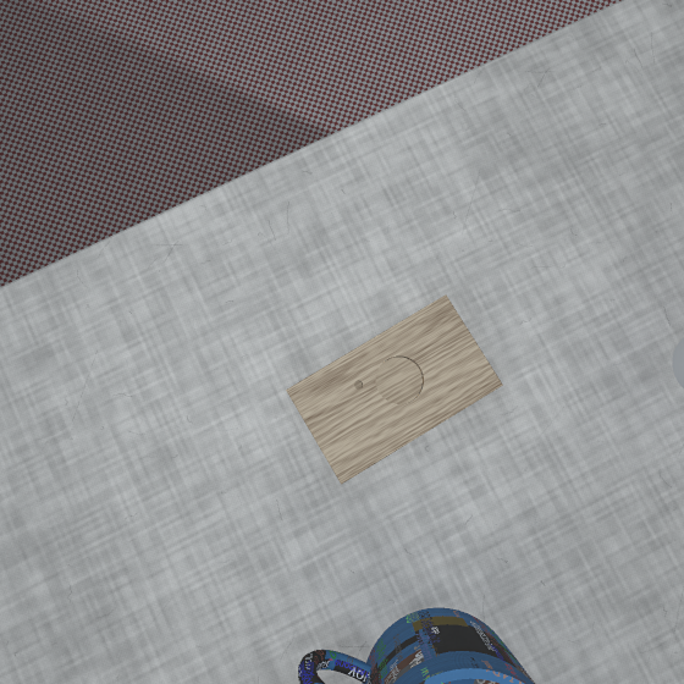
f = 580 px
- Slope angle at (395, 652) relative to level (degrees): 89
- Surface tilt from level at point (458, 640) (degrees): 89
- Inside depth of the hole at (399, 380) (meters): 0.006
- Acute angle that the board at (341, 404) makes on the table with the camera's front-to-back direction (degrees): 58
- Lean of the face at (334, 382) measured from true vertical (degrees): 90
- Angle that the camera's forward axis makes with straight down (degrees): 7
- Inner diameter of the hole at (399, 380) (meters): 0.030
